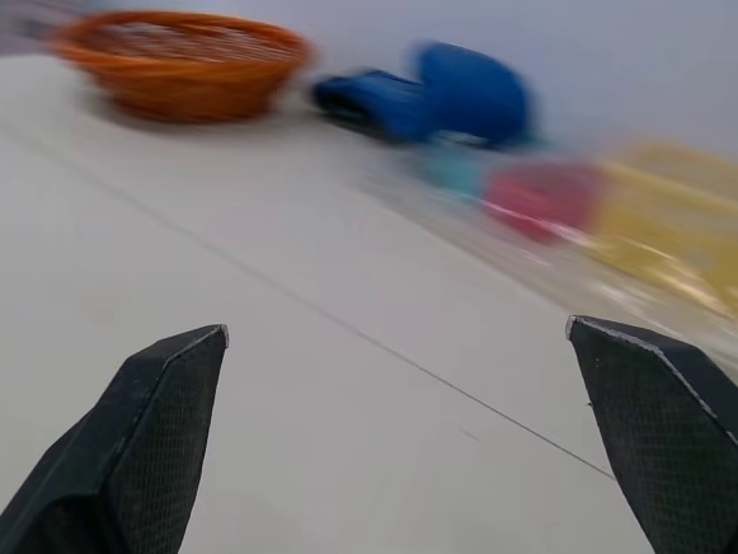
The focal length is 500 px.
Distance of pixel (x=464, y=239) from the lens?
40.9 cm
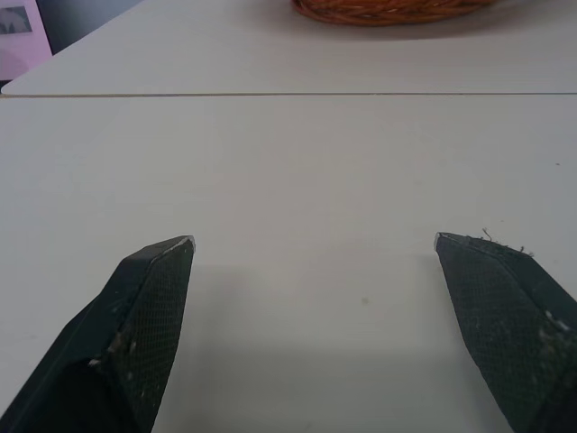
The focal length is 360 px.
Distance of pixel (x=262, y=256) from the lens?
11.5 cm
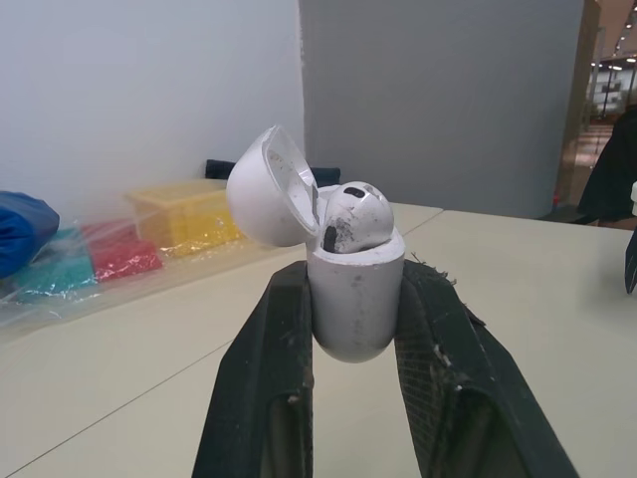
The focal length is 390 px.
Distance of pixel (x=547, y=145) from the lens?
81.1 cm
